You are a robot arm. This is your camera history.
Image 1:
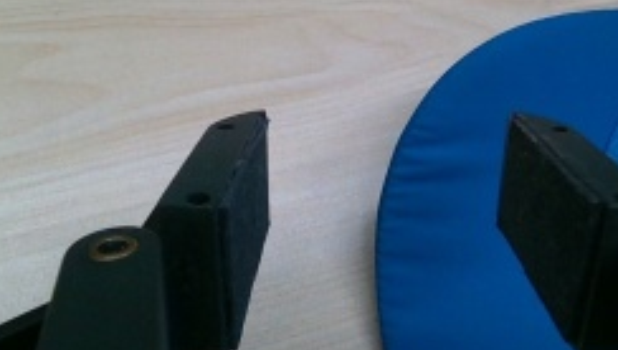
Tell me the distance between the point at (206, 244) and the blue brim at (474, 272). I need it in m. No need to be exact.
My estimate is 0.09 m.
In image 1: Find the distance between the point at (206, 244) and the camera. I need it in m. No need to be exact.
Maybe 0.08 m.
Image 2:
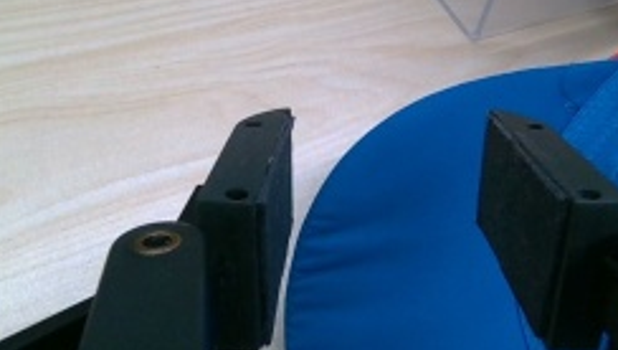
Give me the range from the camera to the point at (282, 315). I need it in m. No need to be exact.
It's about 0.16 m away.
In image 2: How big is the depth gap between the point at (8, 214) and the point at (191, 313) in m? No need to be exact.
Depth difference is 0.11 m.
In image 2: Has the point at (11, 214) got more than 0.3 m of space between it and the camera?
No.
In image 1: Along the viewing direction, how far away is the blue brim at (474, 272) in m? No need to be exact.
Depth: 0.15 m.
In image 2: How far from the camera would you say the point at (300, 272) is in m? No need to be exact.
It's roughly 0.14 m from the lens.
